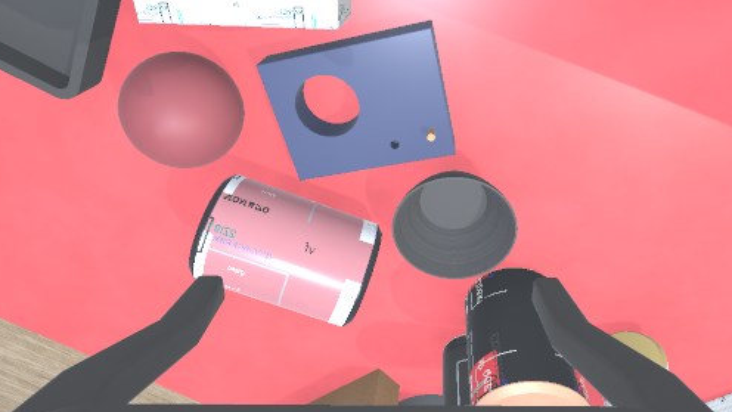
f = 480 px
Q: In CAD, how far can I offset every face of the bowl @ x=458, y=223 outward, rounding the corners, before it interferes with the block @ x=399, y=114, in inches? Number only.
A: 0.4
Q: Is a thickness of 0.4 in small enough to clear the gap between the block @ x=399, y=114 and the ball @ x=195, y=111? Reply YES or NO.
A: YES
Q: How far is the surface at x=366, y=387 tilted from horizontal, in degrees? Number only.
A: 90
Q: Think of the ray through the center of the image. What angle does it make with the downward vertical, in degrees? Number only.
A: 34
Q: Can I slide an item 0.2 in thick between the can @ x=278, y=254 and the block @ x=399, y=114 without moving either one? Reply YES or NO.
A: YES
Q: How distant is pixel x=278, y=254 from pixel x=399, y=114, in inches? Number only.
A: 4.4
